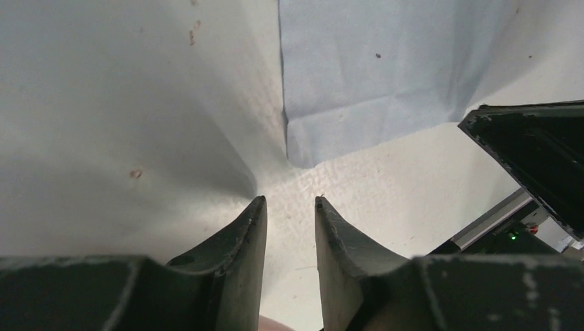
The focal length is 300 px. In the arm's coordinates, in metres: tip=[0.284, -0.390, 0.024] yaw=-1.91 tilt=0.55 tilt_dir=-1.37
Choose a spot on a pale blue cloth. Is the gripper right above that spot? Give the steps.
Pale blue cloth: pixel (372, 69)
Where the gripper would land: (280, 189)
Offset right in the image ~ 0.050 m
Offset up in the image ~ 0.057 m
Image right, in the arm's axes = (cos(yaw), sin(yaw)) = (cos(-1.91), sin(-1.91)) = (-0.333, -0.943)
Image up, in the arm's axes = (-sin(yaw), cos(yaw)) = (0.943, -0.333)
Move = offset right * image right + offset up * image up = 0.050 * (-0.333, -0.943) + 0.057 * (0.943, -0.333) = (0.037, -0.066) m
Target = tip + move = (0.284, -0.390) + (0.037, -0.066) = (0.321, -0.456) m
Distance to move = sqrt(0.037**2 + (-0.066)**2) = 0.076 m
Lined up (within 0.02 m)? 0.076 >= 0.02, so no
